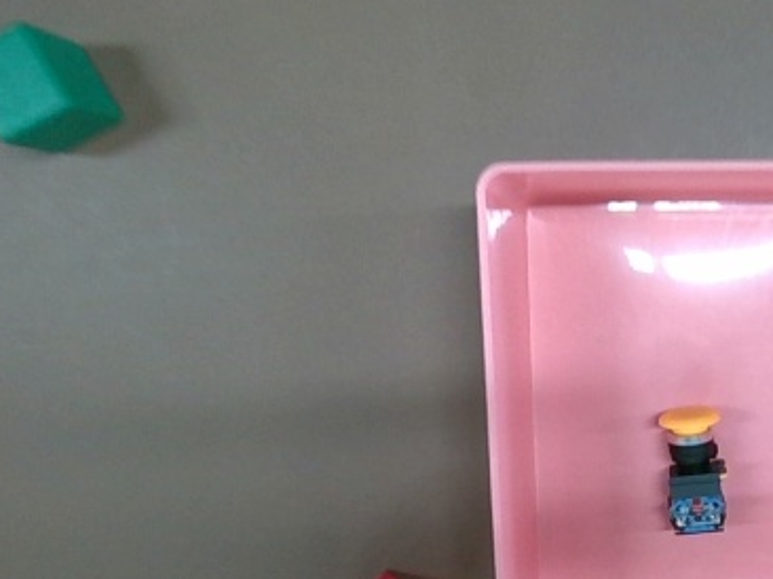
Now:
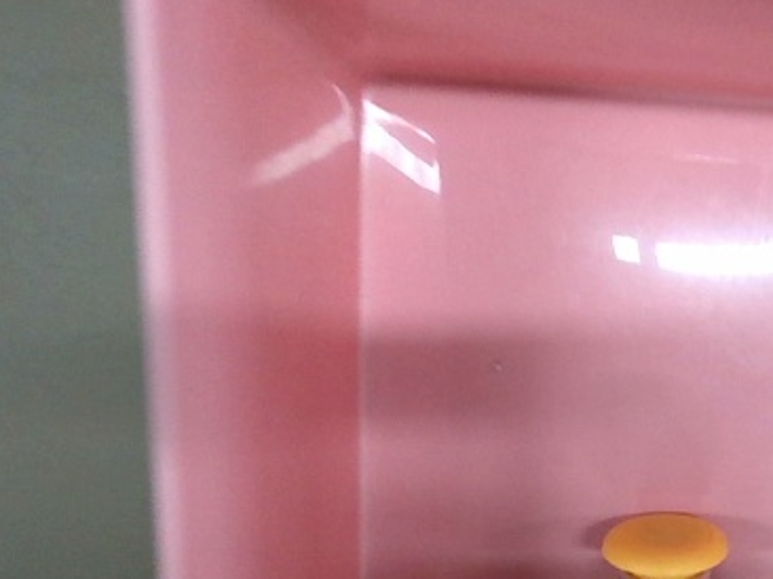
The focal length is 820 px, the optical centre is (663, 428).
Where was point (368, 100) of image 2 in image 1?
[529, 214]
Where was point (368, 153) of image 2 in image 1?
[530, 238]
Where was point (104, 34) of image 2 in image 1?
[402, 193]
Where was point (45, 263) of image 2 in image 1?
[374, 305]
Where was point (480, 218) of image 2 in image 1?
[586, 266]
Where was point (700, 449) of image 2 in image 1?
[703, 372]
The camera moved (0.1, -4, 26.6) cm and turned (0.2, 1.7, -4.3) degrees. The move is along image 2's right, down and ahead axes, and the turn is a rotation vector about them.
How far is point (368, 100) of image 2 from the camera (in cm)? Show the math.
Match in image 1: (529, 214)
Lens distortion: small
Without the rotation = (529, 214) rotated by (-0.2, -1.7, 4.3) degrees = (520, 206)
Disparity in x = 520 − 368 = 152 px
Pixels from centre = 520 − 663 = -143 px
Depth = (focal length × move right − pixels from centre × move ahead) / disparity = (820 × 0.1 − (-143) × 26.6) / 152 = (82 − (-3803.8)) / 152 = 3885.8 / 152 = 25.6 cm
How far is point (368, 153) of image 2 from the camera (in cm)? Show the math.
Match in image 1: (530, 238)
Lens distortion: small
Without the rotation = (530, 238) rotated by (-0.2, -1.7, 4.3) degrees = (520, 230)
Disparity in x = 520 − 368 = 152 px
Pixels from centre = 520 − 663 = -143 px
Depth = (focal length × move right − pixels from centre × move ahead) / disparity = (820 × 0.1 − (-143) × 26.6) / 152 = (82 − (-3803.8)) / 152 = 3885.8 / 152 = 25.6 cm
